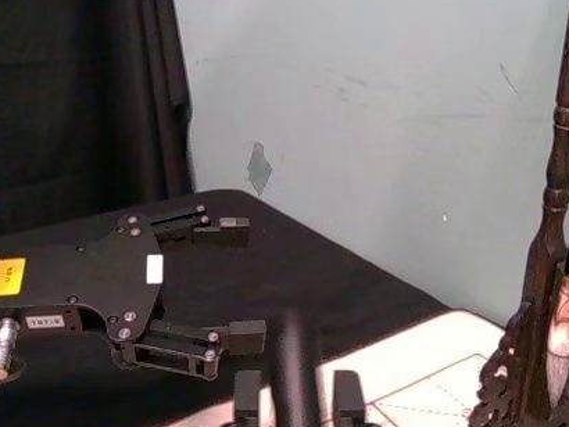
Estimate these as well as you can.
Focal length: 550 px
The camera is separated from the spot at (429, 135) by 48.0 cm.
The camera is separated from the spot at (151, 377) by 41.1 cm.
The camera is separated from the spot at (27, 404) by 39.0 cm.
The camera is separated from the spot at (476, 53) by 42.0 cm.
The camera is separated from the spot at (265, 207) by 74.3 cm.
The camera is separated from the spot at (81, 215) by 90.0 cm.
